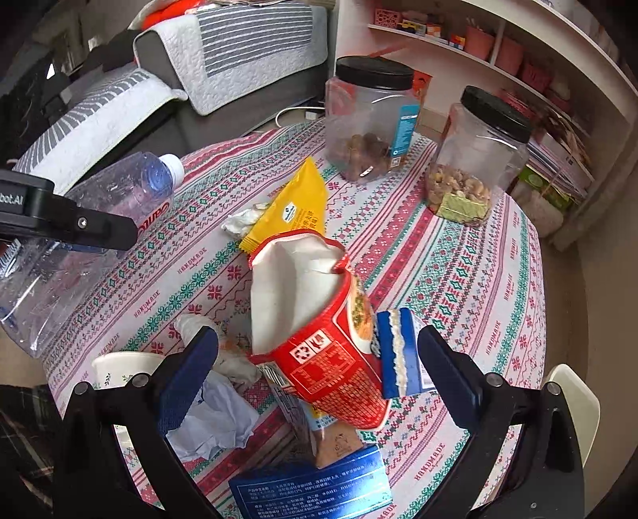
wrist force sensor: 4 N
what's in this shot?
A patterned tablecloth covered with opened packets, crumpled paper, a plastic bottle, a paper cup and two black-lidded jars, with a sofa and shelves behind.
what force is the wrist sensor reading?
The wrist force sensor reads 4 N.
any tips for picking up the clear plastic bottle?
grip gently, it crushes easily
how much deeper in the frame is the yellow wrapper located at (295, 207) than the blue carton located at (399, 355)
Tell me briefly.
Looks like 11.2 centimetres.
